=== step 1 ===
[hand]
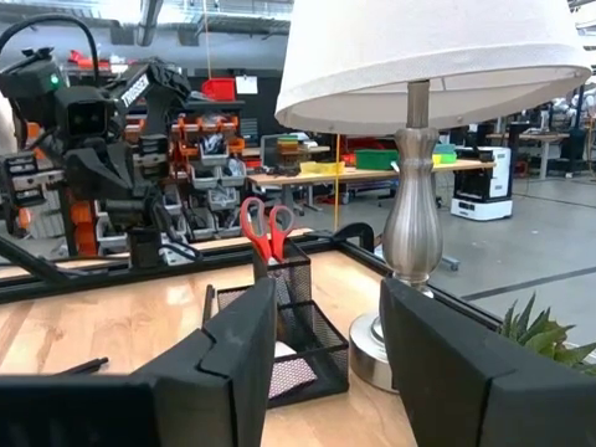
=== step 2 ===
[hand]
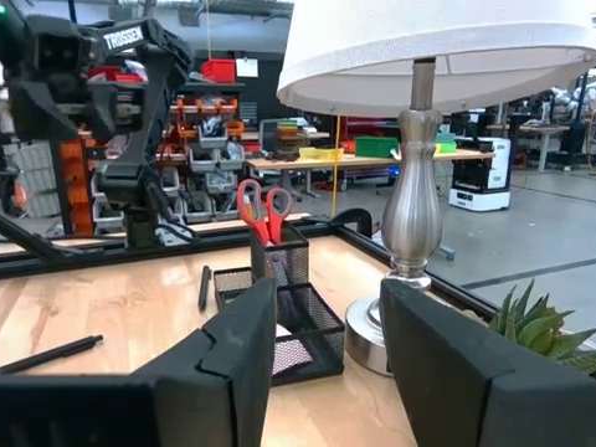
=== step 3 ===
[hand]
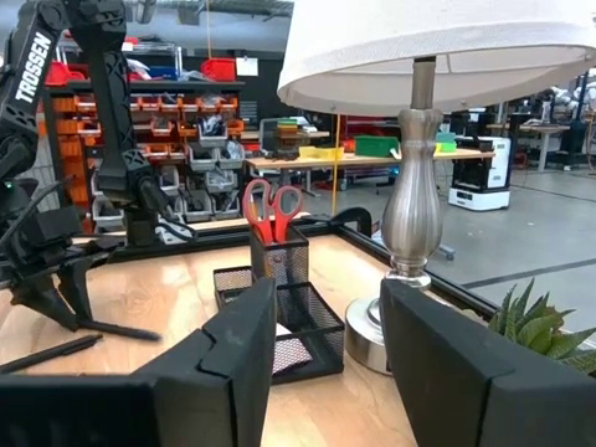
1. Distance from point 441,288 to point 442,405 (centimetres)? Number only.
50.6
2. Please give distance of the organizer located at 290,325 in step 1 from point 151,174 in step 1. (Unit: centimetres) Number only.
27.1
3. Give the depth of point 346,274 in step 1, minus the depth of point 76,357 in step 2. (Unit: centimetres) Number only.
28.0
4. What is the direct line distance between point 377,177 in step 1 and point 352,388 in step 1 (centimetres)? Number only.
232.7
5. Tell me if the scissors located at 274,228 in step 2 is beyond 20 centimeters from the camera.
yes
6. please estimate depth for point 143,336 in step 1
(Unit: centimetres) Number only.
50.3
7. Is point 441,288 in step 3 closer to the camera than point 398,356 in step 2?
no
